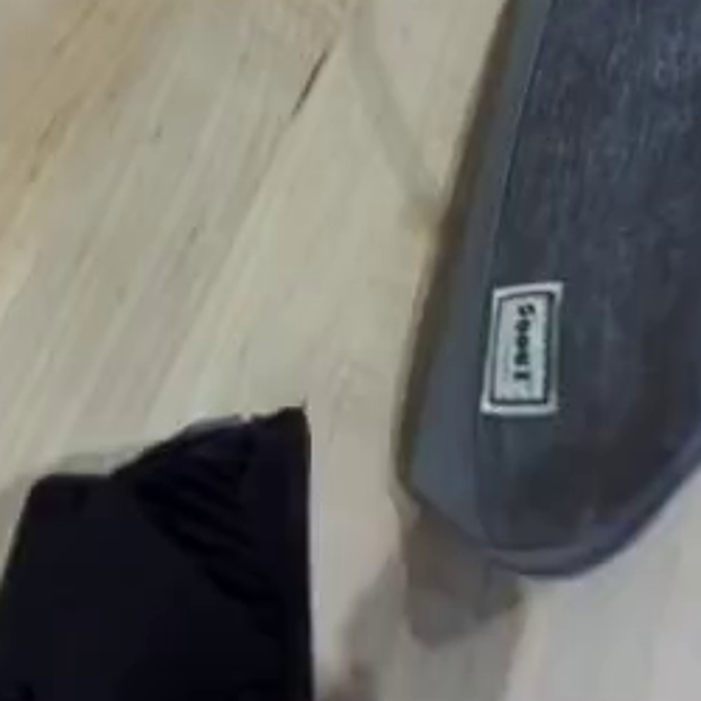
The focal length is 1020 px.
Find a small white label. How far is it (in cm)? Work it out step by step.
Location: (525, 307)
Edges: (519, 413), (525, 287)
Apparent span = √((525 - 519)² + (413 - 287)²) = 126 px
True span ≈ 3.5 cm
Depth = focal length · true span / apparent span = 1020 · 3.5 / 126 = 28.3 cm
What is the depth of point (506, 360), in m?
0.28
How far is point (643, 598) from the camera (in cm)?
33.4
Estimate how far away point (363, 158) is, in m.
0.33
